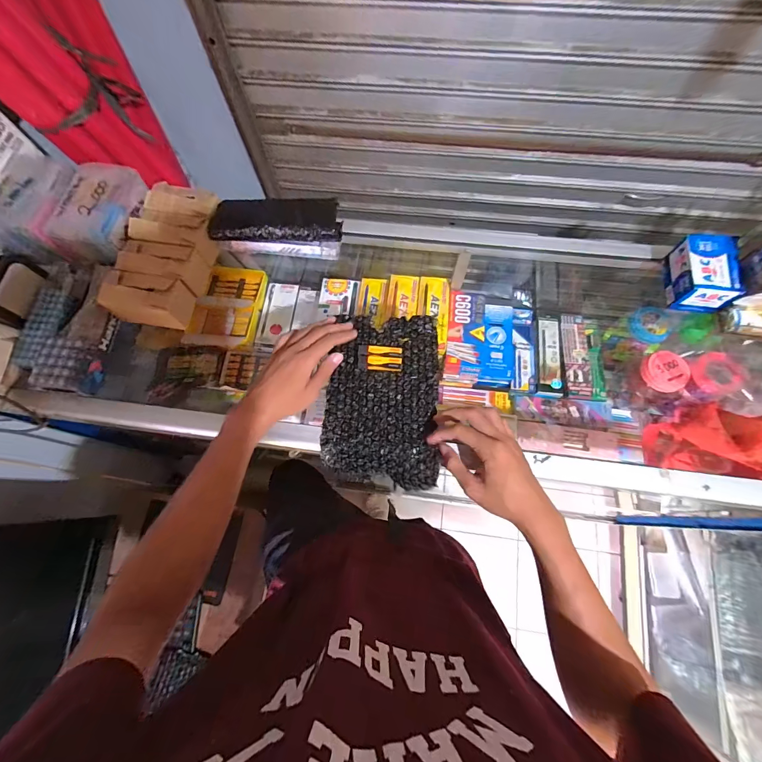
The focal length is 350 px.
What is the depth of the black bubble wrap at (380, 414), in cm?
48.2
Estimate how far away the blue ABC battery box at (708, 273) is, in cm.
48.8
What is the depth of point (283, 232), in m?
0.51
